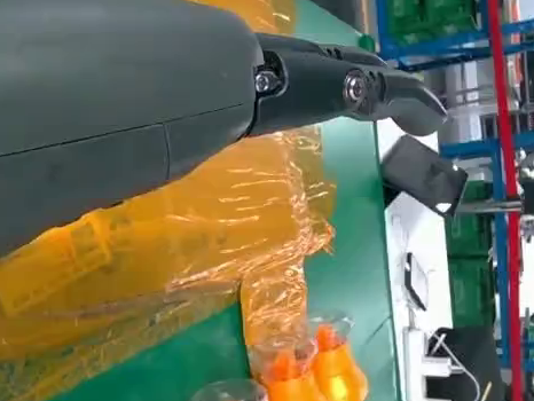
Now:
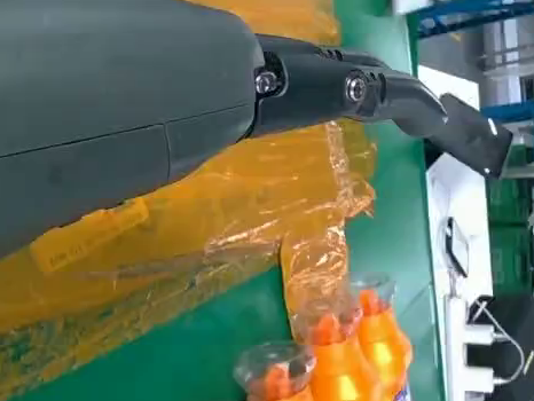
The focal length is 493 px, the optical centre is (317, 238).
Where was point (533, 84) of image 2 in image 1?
[492, 122]
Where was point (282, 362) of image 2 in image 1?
out of view
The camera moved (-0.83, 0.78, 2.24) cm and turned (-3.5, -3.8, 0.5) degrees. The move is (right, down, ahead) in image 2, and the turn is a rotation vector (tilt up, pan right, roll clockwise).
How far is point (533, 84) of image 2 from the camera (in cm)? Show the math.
In image 1: (492, 122)
Lens distortion: small
Without the rotation = (492, 122) rotated by (3.5, 3.8, -0.5) degrees = (532, 84)
Shift in x = 532 - 533 = -1 px, too small to triangulate
Estimated depth ≈ 416.8 cm
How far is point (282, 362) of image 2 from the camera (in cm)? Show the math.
In image 1: out of view, so can't triangulate
Estimated depth ≈ 37.5 cm
